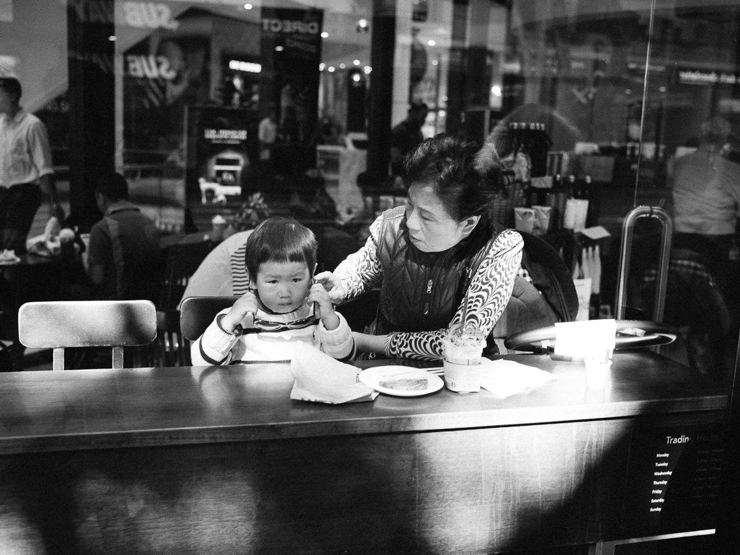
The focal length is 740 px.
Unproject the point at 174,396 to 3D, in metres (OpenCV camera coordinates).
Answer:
(-0.47, 0.29, 1.75)

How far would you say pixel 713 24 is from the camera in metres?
6.72

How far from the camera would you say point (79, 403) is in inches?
66.2

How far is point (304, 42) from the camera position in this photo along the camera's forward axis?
7064mm

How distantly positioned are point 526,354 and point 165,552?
3.92ft

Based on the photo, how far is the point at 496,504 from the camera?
1.78 m

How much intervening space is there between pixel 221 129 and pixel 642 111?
4.44m

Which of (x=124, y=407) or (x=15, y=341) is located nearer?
(x=124, y=407)

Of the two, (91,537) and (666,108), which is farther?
(666,108)

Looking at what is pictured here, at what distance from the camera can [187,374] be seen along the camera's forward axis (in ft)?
6.38

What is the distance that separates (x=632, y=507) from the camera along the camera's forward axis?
1888mm

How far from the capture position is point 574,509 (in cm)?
184

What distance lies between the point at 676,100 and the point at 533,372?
6558mm

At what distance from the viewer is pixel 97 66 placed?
20.9 ft

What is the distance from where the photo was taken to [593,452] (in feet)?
6.01

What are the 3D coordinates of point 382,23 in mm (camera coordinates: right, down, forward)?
(143, -2876, 8316)

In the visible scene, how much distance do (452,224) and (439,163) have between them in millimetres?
191

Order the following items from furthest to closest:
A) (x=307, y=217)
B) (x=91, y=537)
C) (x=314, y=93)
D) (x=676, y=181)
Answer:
(x=314, y=93) > (x=307, y=217) > (x=676, y=181) > (x=91, y=537)

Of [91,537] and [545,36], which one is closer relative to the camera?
[91,537]

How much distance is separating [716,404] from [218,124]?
562cm

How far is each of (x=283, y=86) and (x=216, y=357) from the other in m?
5.56

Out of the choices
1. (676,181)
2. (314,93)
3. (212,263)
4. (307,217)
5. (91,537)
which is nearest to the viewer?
(91,537)

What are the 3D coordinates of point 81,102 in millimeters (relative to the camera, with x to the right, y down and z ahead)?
(-2465, -1492, 6239)
